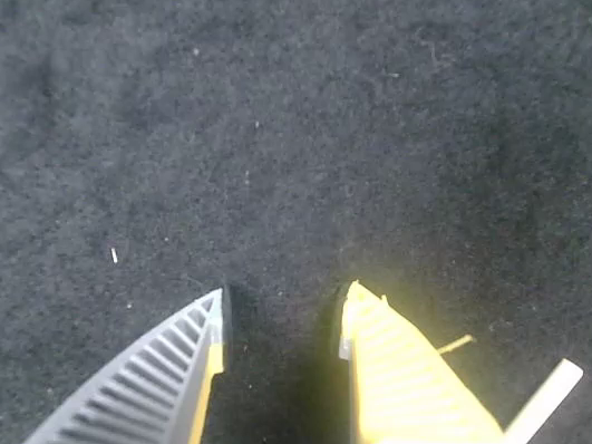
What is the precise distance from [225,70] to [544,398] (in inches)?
4.70

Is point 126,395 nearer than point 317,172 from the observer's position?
Yes

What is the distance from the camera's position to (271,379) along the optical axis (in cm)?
12.9

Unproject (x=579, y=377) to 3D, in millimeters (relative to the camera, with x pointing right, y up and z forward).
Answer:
(77, -42, 140)

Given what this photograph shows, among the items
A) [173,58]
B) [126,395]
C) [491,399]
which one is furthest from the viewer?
[491,399]

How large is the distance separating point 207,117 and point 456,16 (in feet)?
0.20

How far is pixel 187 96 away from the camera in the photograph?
0.11 meters

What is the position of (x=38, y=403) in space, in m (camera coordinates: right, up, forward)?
(-0.063, -0.045, 0.123)

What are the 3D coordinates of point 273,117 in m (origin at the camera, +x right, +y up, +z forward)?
(-0.005, 0.024, 0.115)

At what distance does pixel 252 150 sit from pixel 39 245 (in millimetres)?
54

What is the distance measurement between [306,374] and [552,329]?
2.60 inches

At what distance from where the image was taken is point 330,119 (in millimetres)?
117

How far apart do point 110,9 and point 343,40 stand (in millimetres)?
50

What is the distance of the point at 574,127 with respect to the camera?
125mm

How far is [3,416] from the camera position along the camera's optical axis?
122 mm

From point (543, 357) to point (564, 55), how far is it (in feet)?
0.25

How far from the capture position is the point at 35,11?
0.10 metres

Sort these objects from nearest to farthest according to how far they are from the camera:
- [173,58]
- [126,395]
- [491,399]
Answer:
[126,395]
[173,58]
[491,399]

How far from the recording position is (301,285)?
12.4 centimetres

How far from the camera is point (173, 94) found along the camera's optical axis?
0.366 ft

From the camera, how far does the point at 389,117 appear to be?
0.390 ft

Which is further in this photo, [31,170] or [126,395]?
[31,170]
